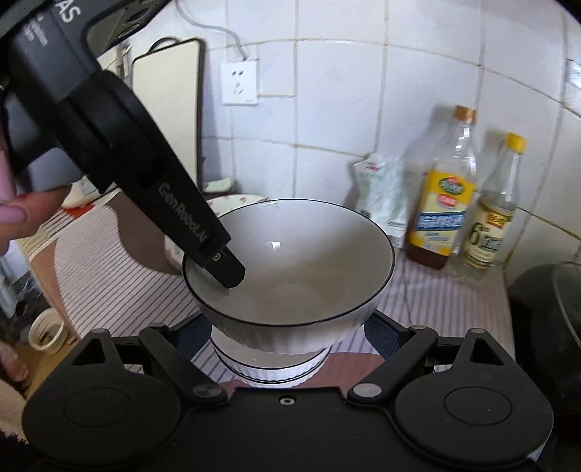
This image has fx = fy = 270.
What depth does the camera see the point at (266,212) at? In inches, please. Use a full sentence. The camera is separated from the point at (266,212) by 7.0 in.
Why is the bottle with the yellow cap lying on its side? The bottle with the yellow cap is not lying down; it is standing upright.
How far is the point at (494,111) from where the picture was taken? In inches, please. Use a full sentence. Seen from the camera, the point at (494,111) lies at a depth of 10.7 in.
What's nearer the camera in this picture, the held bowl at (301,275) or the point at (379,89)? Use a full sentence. Between the held bowl at (301,275) and the point at (379,89), the one that comes first in depth is the held bowl at (301,275).
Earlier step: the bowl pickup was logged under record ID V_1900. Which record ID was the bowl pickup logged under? The bowl pickup was logged under record ID V_1900.
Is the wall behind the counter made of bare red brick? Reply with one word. No
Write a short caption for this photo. A black gripper holds a bowl above a kitchen counter, with two bottles standing by a tiled wall.
